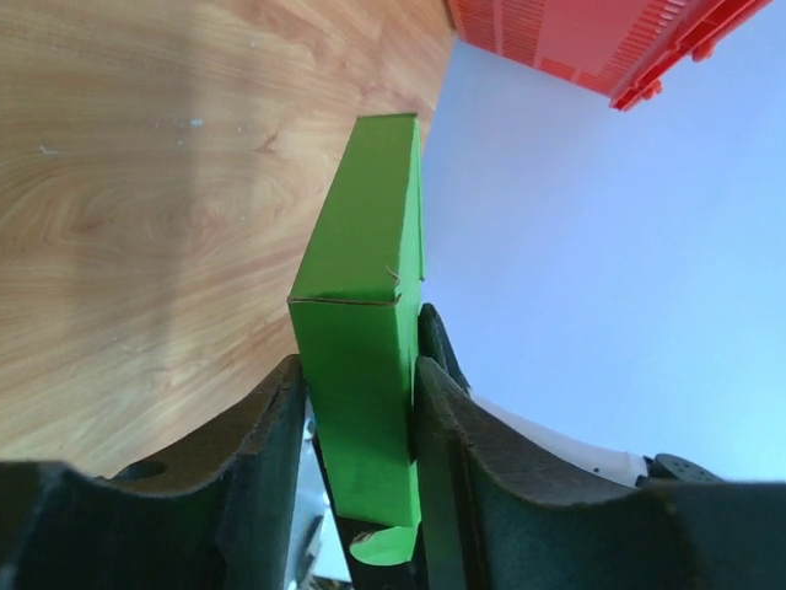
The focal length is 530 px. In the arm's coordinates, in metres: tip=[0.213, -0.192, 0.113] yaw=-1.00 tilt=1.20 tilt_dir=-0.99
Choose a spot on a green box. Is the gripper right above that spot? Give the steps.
Green box: at (354, 301)
Going straight down, the gripper lands at: (40, 252)
Gap right in the picture ≈ -0.010 m, ignoring height (the point only appears right of the landing spot because of the viewpoint)
Gap up in the picture ≈ 0.040 m, ignoring height (the point only appears below the landing spot because of the viewpoint)
Picture right, in the arm's axes = (cos(yaw), sin(yaw)) = (cos(-1.00), sin(-1.00)) = (0.540, -0.841)
Picture up, in the arm's axes = (-sin(yaw), cos(yaw)) = (0.841, 0.540)
Move = gap right × picture right + gap up × picture up = -0.010 × (0.540, -0.841) + 0.040 × (0.841, 0.540) = (0.028, 0.030) m
New position = tip + move = (0.213, -0.192) + (0.028, 0.030) = (0.241, -0.162) m
Distance to move = √(0.028² + 0.030²) = 0.041 m
Lined up (within 0.02 m)? 0.041 ≥ 0.02, so no
